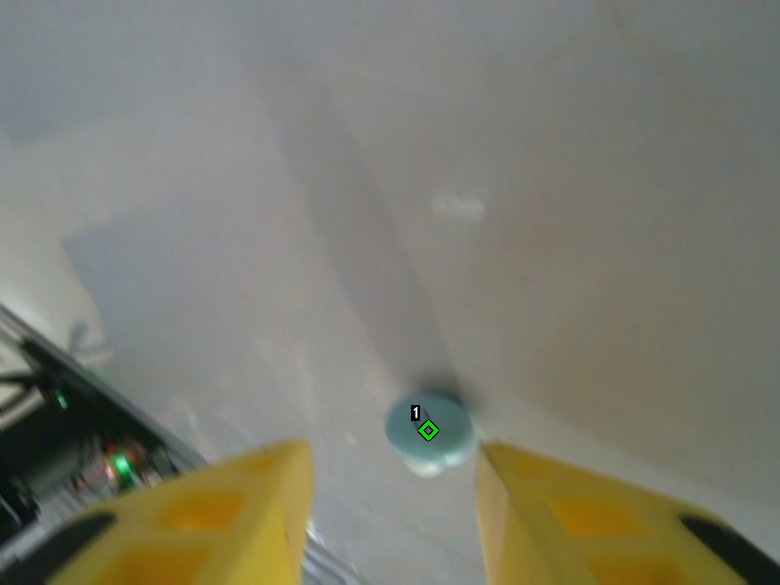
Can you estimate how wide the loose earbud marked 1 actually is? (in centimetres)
1.9
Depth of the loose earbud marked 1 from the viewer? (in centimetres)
10.6
